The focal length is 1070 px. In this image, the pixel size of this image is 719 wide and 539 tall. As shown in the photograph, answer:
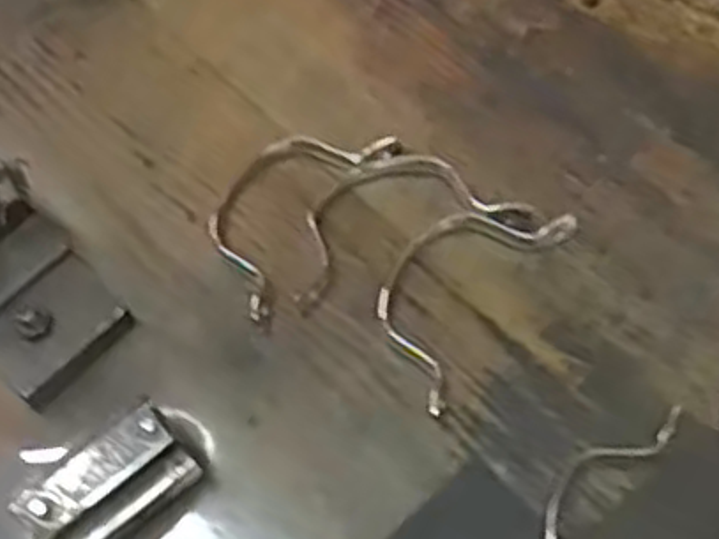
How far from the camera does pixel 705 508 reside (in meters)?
0.461

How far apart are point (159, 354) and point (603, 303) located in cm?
20.9

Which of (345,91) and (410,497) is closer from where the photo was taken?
(410,497)

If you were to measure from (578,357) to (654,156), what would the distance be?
0.116 m

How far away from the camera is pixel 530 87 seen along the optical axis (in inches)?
22.29

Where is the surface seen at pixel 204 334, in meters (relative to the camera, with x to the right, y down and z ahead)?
(-0.073, 0.031, 0.498)

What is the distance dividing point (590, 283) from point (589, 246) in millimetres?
20

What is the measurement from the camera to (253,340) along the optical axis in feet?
1.635

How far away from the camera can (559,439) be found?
479mm

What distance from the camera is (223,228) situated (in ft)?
1.719

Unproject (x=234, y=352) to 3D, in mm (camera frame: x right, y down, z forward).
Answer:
(-59, 39, 497)

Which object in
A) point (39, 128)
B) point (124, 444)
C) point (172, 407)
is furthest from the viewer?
point (39, 128)

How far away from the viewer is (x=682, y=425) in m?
0.481

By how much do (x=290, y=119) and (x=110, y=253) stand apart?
4.74 inches

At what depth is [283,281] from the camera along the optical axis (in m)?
0.514

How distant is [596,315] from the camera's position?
50.9cm

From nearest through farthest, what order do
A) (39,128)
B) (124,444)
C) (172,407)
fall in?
(124,444)
(172,407)
(39,128)

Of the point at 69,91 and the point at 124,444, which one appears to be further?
the point at 69,91

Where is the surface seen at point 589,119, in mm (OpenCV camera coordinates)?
(116, -76, 557)

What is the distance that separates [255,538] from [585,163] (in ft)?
0.811

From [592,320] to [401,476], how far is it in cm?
11.9

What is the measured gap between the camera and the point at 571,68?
1.869 feet

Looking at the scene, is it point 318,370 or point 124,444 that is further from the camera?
point 318,370
